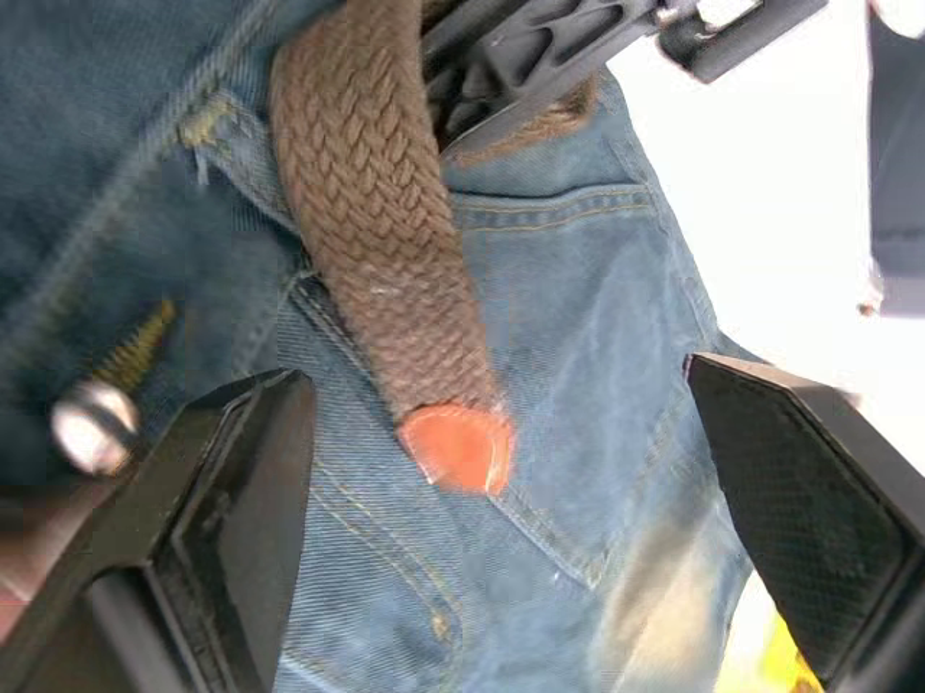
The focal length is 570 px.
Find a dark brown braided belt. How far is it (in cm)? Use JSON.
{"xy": [379, 202], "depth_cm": 11.1}
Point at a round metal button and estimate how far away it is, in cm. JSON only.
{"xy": [96, 425], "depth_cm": 9.2}
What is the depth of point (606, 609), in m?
0.265
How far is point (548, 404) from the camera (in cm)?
21.0
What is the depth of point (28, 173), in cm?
9.0
